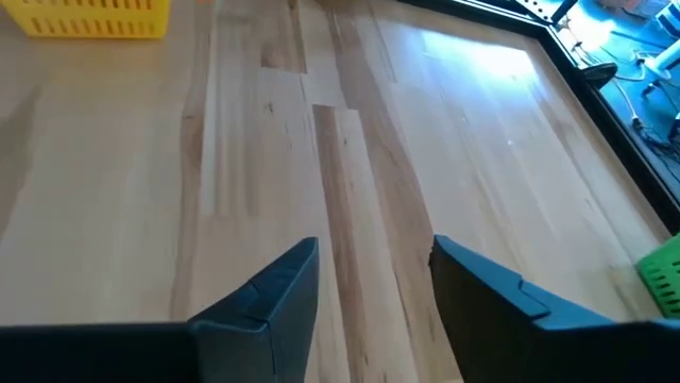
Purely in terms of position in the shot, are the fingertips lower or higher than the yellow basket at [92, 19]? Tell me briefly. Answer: In the shot, the fingertips appear lower than the yellow basket at [92, 19].
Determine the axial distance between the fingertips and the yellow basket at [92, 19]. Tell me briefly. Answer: 7.1 in from the fingertips.
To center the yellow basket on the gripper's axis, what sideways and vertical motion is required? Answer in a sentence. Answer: Shift 7.7 in to the left and 3.4 in up.
